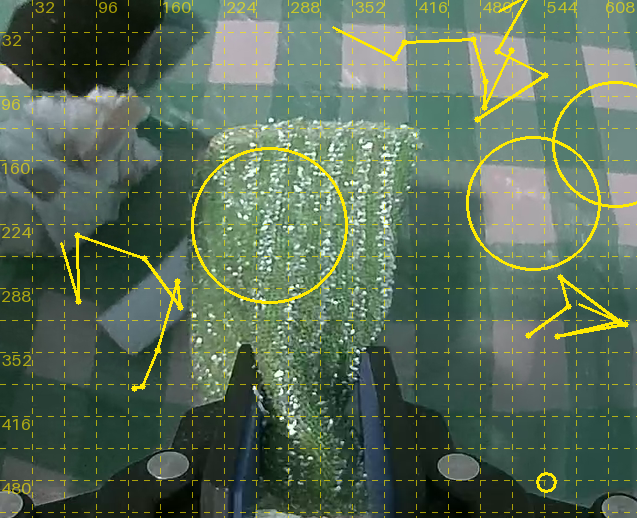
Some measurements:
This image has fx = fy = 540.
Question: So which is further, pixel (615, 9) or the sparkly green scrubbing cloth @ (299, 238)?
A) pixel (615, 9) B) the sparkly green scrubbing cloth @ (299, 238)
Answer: A

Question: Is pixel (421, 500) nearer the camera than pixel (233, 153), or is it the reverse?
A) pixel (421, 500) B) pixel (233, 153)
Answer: A

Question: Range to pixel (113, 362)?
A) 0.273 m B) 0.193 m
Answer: B

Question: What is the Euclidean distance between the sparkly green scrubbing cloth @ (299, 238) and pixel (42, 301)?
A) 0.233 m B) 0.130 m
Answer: B

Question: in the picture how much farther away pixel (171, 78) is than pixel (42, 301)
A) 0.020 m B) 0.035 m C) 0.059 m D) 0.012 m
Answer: B

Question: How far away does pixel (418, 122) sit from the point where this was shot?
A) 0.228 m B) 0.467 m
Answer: A

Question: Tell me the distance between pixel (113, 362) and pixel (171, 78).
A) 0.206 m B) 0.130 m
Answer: B

